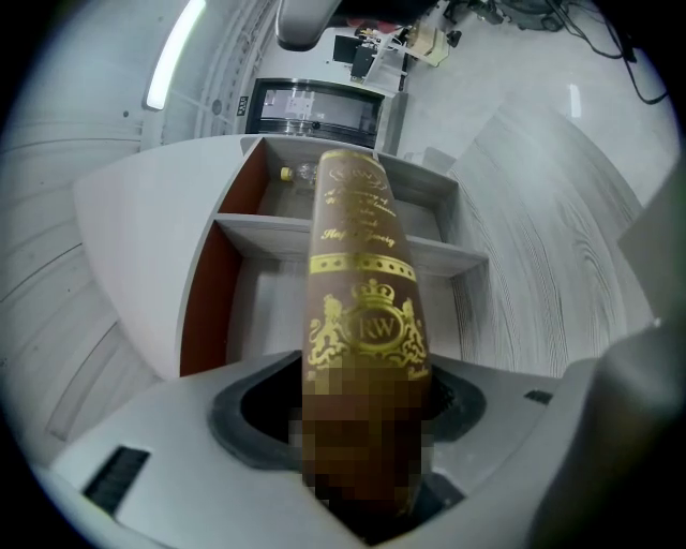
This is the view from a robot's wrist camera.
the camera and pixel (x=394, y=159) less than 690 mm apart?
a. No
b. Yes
b
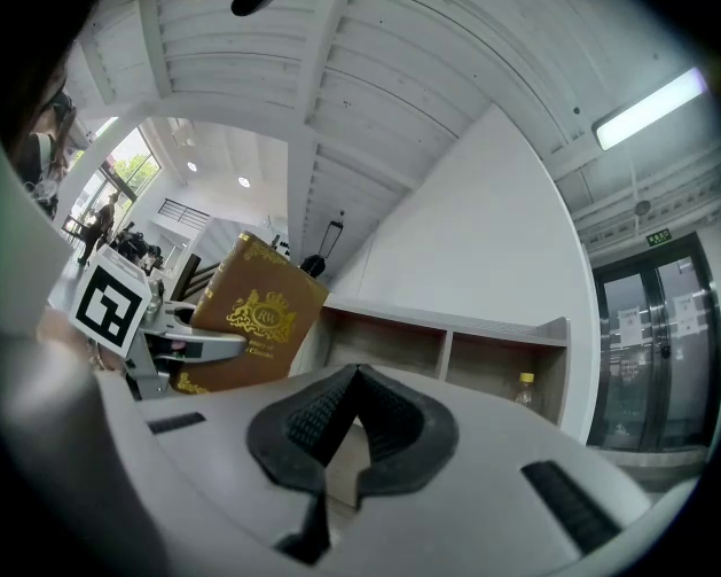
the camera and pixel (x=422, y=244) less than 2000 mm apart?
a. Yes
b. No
a
